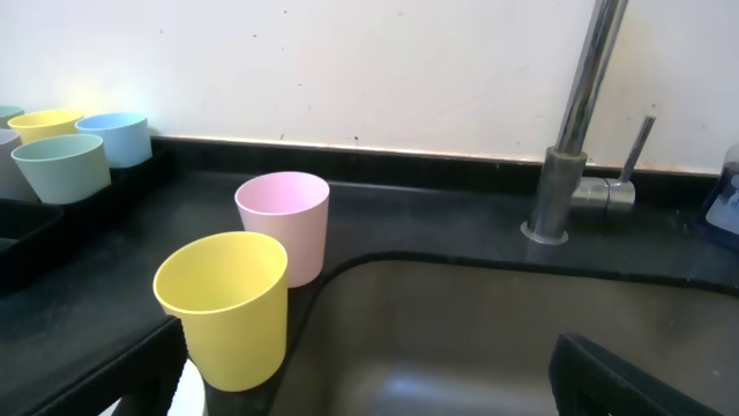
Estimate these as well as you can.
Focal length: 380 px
Q: Check whether the tap near 566,190 sits less than 180 mm away from the jaw tips.
a. No
b. Yes
A: a.
Q: Would the black tray near 47,230 remain out ahead of the end effector after it moves 340 mm forward?
a. No
b. Yes
A: a.
Q: Euclidean distance, fingertips → the yellow cup near 219,281?
a. 341 mm
b. 111 mm
c. 195 mm
A: c.
Q: gripper pushed 110 mm where it points... still short of the pale green cup near 62,162?
a. No
b. Yes
A: b.
Q: The gripper needs to line up with the pale green cup near 62,162; what side-to-side move does that take?
a. left 304 mm
b. right 304 mm
A: a.
